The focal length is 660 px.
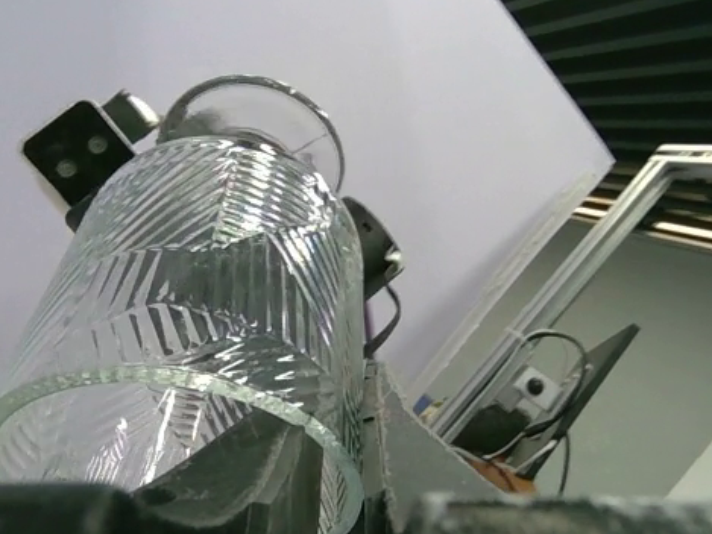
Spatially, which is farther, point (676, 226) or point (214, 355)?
point (676, 226)

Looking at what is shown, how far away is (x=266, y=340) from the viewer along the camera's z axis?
120 mm

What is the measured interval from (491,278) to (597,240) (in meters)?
0.162

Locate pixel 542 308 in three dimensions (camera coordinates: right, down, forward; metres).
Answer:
(0.242, 0.054, 0.844)

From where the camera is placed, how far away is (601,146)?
3.200ft

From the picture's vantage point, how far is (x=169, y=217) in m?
0.141

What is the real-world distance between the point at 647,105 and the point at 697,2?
0.687 meters

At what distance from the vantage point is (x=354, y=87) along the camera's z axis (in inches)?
32.42

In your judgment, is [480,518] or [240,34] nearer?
[480,518]

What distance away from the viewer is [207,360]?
11.3 cm

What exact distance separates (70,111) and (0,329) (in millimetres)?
492

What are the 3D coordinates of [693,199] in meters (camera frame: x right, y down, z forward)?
(1.721, -0.344, 3.324)

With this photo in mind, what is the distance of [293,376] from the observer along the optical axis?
4.56 inches

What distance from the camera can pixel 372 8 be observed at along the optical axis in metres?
0.815

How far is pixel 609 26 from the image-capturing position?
2.653 meters

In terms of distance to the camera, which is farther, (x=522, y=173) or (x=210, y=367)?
(x=522, y=173)

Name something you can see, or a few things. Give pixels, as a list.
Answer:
- glass [198, 272]

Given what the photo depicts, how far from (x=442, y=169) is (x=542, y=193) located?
0.556 ft
